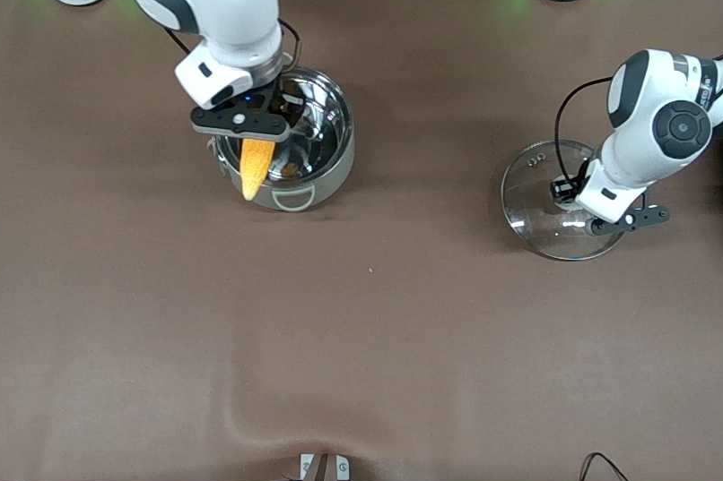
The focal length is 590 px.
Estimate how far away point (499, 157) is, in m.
1.139
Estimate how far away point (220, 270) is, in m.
1.074
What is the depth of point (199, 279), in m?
1.071
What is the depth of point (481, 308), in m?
1.036
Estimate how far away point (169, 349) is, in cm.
102.9
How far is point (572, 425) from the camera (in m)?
0.970
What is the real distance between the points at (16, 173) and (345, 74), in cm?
67.8
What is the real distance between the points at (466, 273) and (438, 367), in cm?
17.2
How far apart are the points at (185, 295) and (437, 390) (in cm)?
46.7
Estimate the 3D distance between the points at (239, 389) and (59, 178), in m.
0.534
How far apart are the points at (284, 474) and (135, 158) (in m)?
0.634
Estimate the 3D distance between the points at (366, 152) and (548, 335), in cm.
46.0
